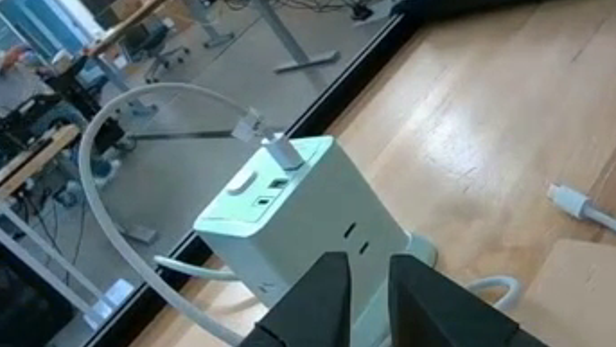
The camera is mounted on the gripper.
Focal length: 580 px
**Question:** From the camera's view, is it untrue that the free plug seen at [568, 200] is not to the left of the white charger cube seen at [275, 214]?
**Answer:** no

**Question:** If the camera turned away from the free plug seen at [568, 200] by mistake, from which edge of the view would the free plug seen at [568, 200] leave, right or left?
**Answer:** right

